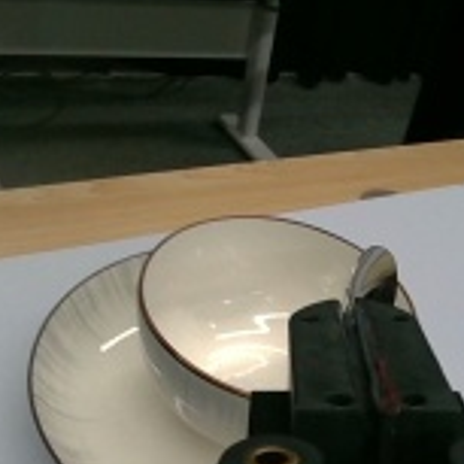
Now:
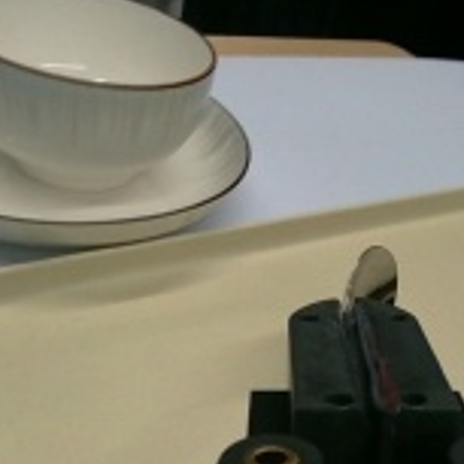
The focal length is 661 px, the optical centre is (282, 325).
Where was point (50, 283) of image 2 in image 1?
out of view
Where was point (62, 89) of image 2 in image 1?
hidden
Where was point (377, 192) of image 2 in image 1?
out of view
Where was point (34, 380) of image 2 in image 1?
out of view
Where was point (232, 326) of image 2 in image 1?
out of view
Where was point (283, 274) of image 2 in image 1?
out of view
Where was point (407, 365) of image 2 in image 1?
on the gripper
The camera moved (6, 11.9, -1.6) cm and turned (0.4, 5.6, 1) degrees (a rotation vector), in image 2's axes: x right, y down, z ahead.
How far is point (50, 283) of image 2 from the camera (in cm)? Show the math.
Match in image 1: out of view, so can't triangulate
Depth by eye ≈ 25.4 cm
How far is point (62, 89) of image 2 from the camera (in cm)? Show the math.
Match in image 1: hidden, so can't triangulate
Depth by eye ≈ 24.4 cm
